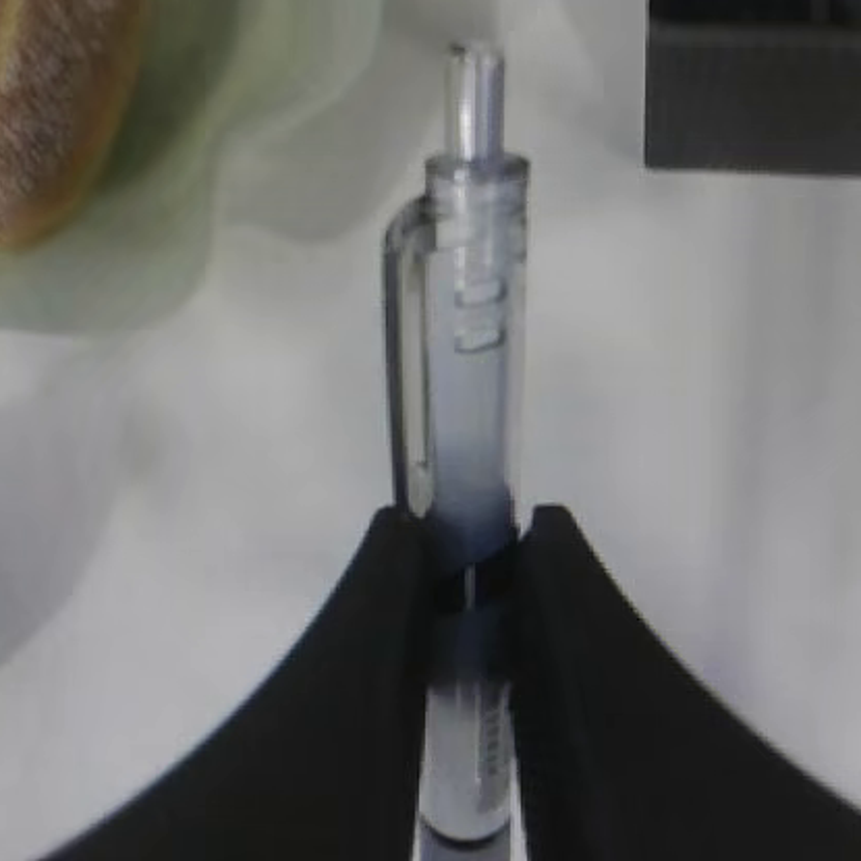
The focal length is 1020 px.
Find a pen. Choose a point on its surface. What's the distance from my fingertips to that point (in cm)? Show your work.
Where the fingertips would meet: at (465, 537), depth ≈ 12.1 cm
Pen: at (455, 247), depth ≈ 10.2 cm
Forward = object depth - fingertip depth = 10.2 - 12.1 = -1.9 cm
Right of the fingertips ≈ -0.1 cm
Down from the fingertips ≈ -3.3 cm
Distance = sqrt(forward^2 + right^2 + down^2) = sqrt((-1.9)^2 + (-0.1)^2 + (-3.3)^2) = 3.8 cm
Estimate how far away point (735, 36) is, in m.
0.16
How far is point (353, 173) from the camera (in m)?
0.28
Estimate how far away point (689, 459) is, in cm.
26.0
